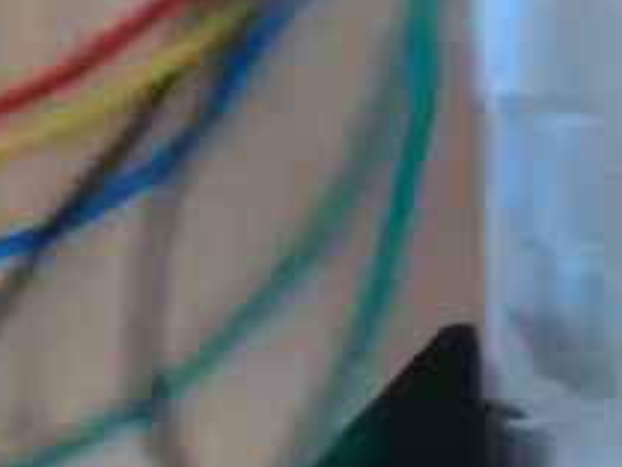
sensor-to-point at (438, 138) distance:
12 centimetres
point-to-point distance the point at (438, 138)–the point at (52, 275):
5 centimetres
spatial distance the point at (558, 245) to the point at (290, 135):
4 centimetres
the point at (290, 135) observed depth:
13 centimetres
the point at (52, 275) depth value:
14 centimetres
